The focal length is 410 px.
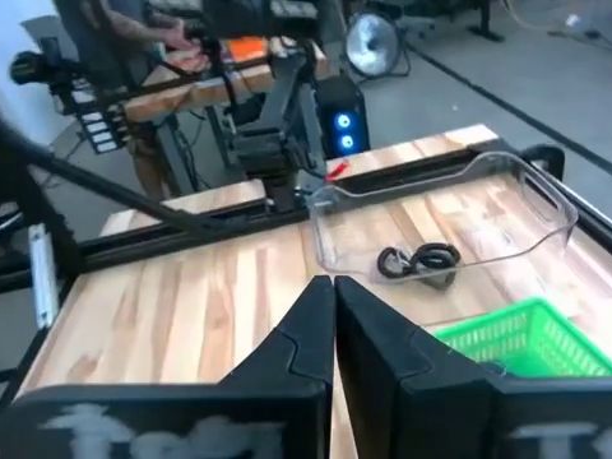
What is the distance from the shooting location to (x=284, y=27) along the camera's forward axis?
1.439 feet

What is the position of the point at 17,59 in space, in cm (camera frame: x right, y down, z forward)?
(-100.0, -59.0, 140.6)

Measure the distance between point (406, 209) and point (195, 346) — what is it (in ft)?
1.188

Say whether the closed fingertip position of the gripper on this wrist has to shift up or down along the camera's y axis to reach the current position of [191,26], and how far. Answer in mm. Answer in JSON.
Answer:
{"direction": "up", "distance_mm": 215}

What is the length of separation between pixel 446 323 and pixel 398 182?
0.292m

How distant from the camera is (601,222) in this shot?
513 mm

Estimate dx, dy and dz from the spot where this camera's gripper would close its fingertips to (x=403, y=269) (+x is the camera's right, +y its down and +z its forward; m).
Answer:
(0.113, 0.032, 0.413)

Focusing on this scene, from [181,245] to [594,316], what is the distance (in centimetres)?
56.0

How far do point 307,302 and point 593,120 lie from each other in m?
3.125

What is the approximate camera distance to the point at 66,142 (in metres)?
4.060

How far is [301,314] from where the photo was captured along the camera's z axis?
0.082 m

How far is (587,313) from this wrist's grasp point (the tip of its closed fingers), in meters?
0.428

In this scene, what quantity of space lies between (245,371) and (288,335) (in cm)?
1.3

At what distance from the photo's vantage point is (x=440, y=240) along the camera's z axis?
1.851 ft

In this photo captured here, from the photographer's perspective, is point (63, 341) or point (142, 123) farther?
point (142, 123)

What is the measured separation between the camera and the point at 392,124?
3.110 meters

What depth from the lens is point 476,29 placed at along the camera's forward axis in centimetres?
459.0

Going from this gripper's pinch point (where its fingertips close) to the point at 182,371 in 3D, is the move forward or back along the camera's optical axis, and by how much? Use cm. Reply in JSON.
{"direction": "forward", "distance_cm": 36.3}

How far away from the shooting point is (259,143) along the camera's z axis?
595 millimetres

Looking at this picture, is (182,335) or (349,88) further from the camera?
(349,88)

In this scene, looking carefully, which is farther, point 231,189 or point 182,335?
point 231,189

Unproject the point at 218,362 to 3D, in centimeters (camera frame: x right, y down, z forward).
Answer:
(-10.0, 15.2, 47.2)

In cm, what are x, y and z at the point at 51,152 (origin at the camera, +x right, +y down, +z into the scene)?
(-35.7, -10.8, 57.3)

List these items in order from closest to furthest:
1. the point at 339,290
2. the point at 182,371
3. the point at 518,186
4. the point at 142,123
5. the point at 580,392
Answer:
1. the point at 580,392
2. the point at 339,290
3. the point at 182,371
4. the point at 518,186
5. the point at 142,123

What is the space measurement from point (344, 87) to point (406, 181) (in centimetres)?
184.8

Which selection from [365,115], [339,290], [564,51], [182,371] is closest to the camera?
[339,290]

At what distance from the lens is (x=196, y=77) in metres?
1.610
